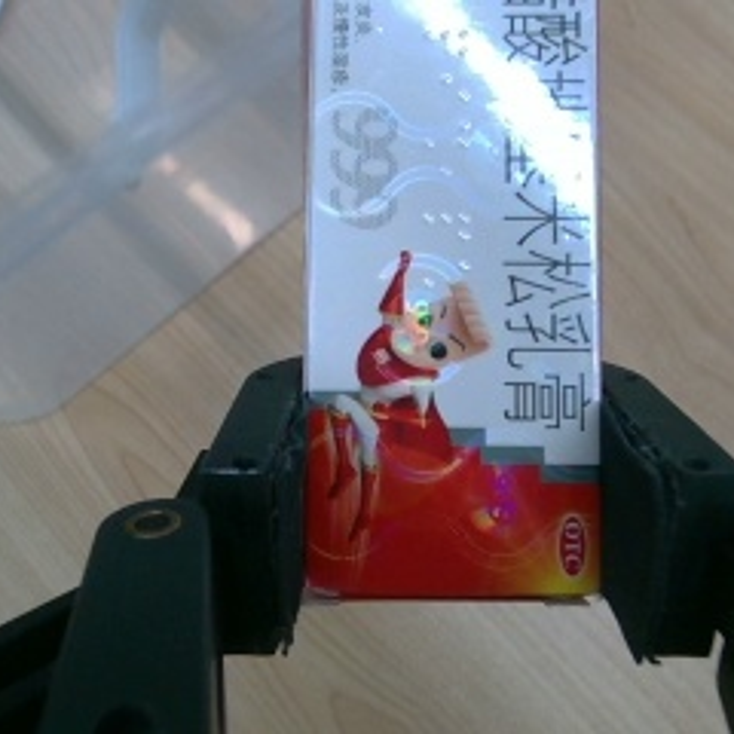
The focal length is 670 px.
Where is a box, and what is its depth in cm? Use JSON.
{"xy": [451, 206], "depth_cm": 9.3}
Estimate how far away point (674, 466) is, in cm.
7.4
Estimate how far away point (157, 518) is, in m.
0.072
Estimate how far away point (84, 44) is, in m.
0.276
